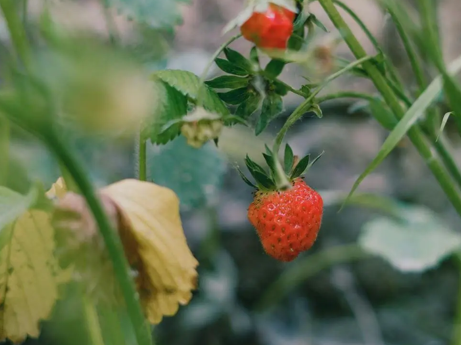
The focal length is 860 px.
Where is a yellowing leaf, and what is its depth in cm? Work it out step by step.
Pixel: (155, 245)
Endpoints: (136, 180), (174, 314)
Size in pixels = sqrt((174 - 136)**2 + (314 - 180)**2) = 139 px
True size ~ 4.5 cm
Distance from the camera = focal length * true size / size in pixels = 860 * 4.5 / 139 = 27.8 cm
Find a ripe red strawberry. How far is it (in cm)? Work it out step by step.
Pixel: (284, 206)
Endpoints: (269, 150), (291, 260)
Size in pixels = sqrt((291 - 269)**2 + (260 - 150)**2) = 112 px
True size ~ 4.0 cm
Distance from the camera = focal length * true size / size in pixels = 860 * 4.0 / 112 = 30.7 cm
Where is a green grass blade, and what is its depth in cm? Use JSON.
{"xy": [423, 106], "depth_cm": 27.4}
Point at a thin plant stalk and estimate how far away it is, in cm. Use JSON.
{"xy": [394, 104], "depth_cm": 29.8}
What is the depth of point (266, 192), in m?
0.31
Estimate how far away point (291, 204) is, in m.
0.30
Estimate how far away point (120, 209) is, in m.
0.27
